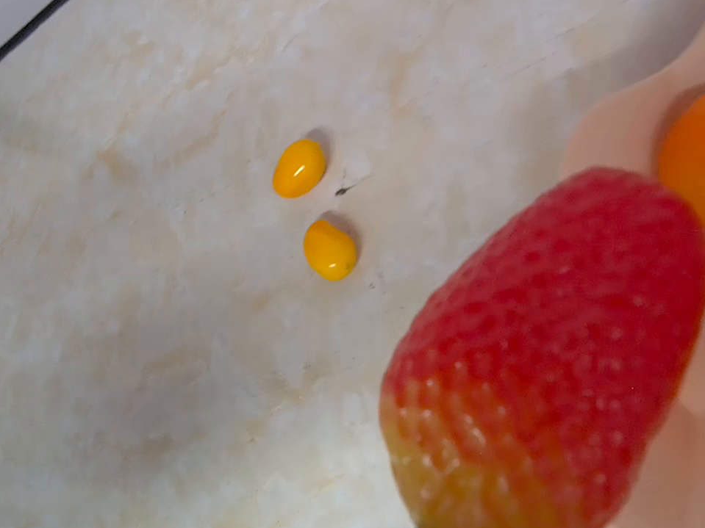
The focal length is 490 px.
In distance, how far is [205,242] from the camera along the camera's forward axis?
379 millimetres

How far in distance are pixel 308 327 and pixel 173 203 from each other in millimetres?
168

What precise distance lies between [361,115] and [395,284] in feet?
0.34

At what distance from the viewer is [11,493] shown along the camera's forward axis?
1.576 ft

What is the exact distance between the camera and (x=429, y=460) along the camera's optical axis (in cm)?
7.3

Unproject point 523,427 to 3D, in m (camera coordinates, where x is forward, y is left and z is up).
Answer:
(0.067, -0.025, -0.022)

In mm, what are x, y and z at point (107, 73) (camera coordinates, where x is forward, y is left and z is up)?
(501, 218, 161)

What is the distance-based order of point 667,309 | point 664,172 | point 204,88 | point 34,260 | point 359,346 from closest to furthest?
point 667,309
point 664,172
point 359,346
point 204,88
point 34,260

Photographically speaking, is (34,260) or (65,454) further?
(34,260)

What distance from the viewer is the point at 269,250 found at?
339 mm

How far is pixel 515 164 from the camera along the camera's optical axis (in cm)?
24.4

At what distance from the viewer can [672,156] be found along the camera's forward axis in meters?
0.15

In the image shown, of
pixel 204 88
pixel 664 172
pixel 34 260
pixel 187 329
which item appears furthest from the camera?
pixel 34 260

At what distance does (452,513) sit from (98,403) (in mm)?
417

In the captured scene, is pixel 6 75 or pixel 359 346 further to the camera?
pixel 6 75

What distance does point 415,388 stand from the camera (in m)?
0.08

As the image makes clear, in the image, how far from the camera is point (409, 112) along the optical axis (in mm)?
290

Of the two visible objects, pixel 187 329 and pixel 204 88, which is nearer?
pixel 187 329

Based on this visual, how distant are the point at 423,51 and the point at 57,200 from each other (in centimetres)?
39.1

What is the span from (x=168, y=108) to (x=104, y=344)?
18.5 centimetres

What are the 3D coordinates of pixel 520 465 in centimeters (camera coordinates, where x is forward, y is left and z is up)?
(6.6, -2.4, -2.7)

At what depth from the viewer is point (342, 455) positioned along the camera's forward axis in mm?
278

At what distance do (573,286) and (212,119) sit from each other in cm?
36.8
